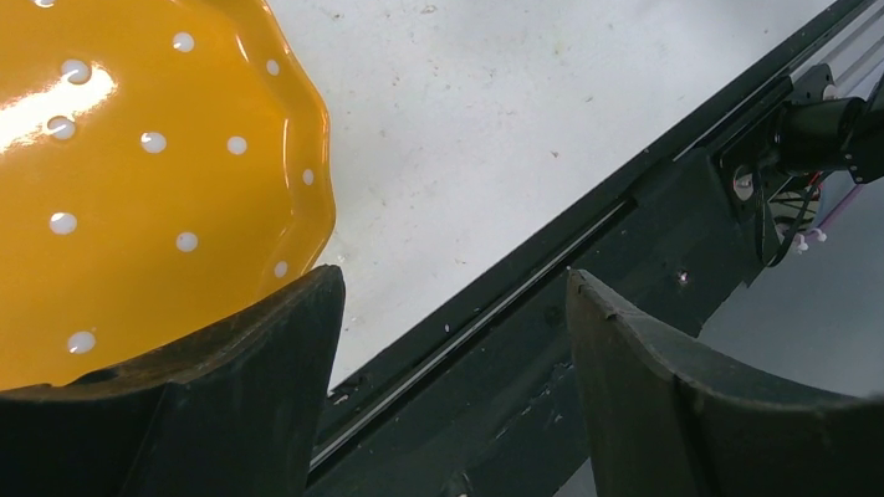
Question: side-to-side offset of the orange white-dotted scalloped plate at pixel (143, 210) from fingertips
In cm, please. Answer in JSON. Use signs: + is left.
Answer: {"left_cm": 12.2}

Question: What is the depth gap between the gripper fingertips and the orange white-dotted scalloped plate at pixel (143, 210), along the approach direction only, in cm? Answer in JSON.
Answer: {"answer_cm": 4.9}

